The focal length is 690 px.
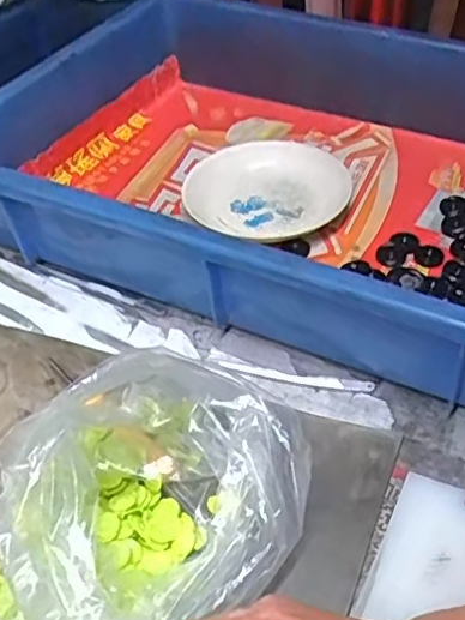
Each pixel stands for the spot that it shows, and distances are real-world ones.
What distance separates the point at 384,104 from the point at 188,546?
1.415 ft

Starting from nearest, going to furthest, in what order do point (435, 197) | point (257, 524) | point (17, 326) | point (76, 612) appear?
point (76, 612), point (257, 524), point (17, 326), point (435, 197)

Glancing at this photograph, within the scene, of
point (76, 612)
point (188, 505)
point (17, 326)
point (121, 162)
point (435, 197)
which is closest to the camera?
point (76, 612)

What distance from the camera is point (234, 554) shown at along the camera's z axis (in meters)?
0.29

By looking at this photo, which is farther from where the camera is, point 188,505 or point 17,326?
point 17,326

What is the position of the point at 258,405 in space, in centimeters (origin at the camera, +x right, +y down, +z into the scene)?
(1.2, 4.6, 32.5)

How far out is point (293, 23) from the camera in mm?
560

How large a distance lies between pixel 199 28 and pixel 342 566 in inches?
18.80

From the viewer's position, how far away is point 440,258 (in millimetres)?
455

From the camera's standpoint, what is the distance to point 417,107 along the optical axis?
0.59m

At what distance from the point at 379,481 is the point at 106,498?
0.14m

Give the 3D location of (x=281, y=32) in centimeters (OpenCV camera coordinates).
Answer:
(4.0, -21.6, 57.8)

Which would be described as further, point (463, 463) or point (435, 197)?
point (435, 197)

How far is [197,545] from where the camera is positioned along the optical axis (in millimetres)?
323

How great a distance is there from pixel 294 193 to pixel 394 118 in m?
0.16

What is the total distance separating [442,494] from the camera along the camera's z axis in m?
0.33

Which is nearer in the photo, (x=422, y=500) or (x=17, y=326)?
(x=422, y=500)

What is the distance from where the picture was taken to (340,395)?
1.277 ft

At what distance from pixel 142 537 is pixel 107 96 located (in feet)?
1.23

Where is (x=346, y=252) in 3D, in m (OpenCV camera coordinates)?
(0.078, -0.038, 0.472)

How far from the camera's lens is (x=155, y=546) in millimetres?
320

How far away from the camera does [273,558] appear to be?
29.3 cm

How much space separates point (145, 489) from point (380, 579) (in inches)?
4.82
